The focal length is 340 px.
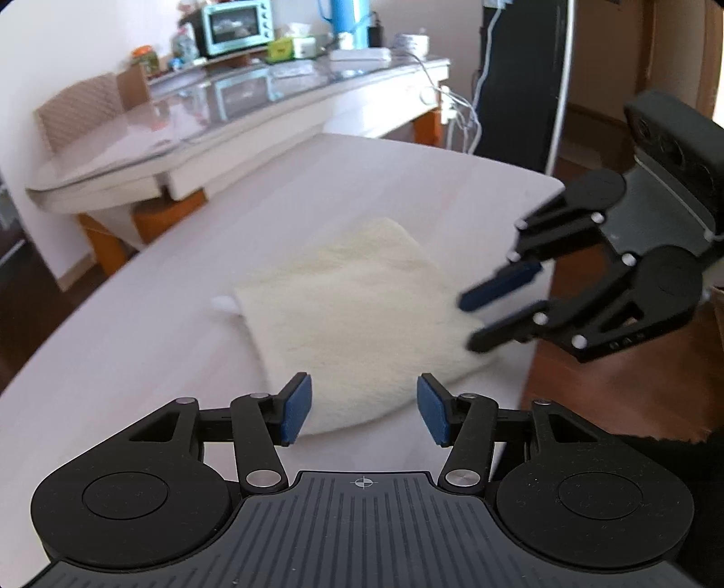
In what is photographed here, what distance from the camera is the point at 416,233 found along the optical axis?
0.304m

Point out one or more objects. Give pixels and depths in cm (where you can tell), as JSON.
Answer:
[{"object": "glass-topped counter", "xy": [181, 136]}, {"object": "cream towel", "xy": [363, 311], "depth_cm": 23.2}, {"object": "toaster oven", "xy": [232, 26], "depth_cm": 119.8}, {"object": "pale wood-grain table", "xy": [157, 343], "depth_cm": 22.8}]

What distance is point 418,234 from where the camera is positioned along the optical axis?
302mm

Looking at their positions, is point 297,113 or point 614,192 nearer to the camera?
point 614,192

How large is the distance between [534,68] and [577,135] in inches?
93.22

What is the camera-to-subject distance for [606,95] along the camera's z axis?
8.557 ft

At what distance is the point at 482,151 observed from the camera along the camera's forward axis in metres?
1.061

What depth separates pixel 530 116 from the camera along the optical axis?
0.913 m

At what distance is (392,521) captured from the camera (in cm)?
4.5

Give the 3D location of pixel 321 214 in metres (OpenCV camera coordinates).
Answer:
(-0.041, -0.085, 0.337)

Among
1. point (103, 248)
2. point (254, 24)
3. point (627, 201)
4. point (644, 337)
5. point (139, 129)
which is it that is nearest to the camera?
point (644, 337)

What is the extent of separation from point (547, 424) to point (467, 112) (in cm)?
115.0

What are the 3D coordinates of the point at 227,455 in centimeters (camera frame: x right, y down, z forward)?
(-7.8, 9.1, 16.8)

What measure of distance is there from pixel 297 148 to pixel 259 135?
0.088 metres

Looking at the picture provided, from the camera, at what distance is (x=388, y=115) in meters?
0.676

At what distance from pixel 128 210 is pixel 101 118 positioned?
125.6 centimetres

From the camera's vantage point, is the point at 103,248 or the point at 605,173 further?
the point at 103,248

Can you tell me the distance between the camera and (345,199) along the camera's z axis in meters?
0.356
